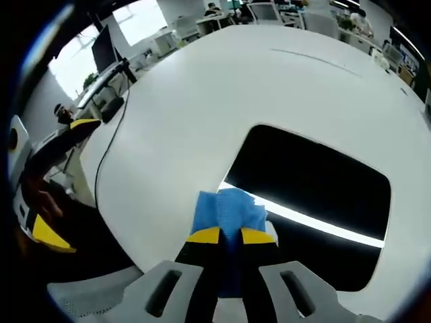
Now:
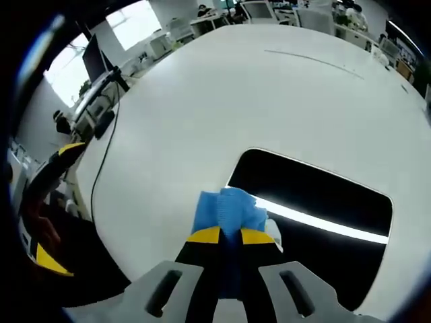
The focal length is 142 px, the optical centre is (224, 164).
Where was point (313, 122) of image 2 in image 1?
[313, 108]
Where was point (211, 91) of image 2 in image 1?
[221, 80]
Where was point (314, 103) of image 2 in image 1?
[314, 93]
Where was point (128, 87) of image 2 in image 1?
[136, 79]
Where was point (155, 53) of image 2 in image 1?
[161, 50]
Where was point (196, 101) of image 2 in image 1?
[207, 89]
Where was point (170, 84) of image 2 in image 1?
[179, 75]
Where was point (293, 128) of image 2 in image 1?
[295, 112]
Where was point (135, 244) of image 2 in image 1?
[138, 219]
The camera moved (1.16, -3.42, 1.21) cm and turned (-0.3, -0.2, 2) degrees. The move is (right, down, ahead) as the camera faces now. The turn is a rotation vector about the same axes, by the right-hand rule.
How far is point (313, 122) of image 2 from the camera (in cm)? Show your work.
Same point in image 1: (313, 108)
Lens distortion: too large to triangulate
Depth by eye ≈ 16.2 cm
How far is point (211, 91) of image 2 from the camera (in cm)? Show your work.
Same point in image 1: (221, 80)
Lens distortion: too large to triangulate
Depth by eye ≈ 23.8 cm
